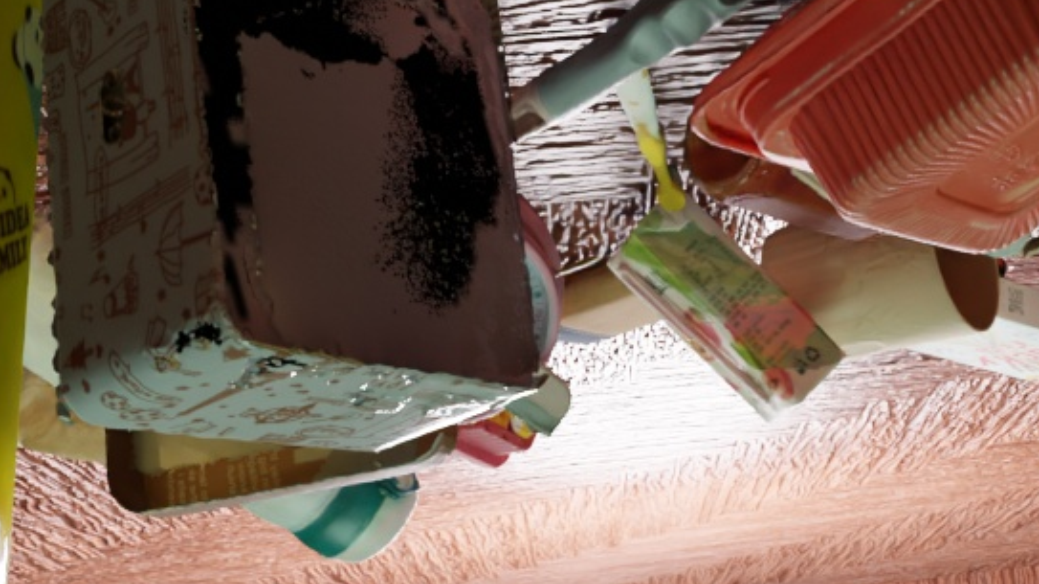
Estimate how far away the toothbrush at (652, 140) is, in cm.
78.0
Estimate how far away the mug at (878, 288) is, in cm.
94.7
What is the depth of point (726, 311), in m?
0.872
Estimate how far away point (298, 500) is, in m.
0.796
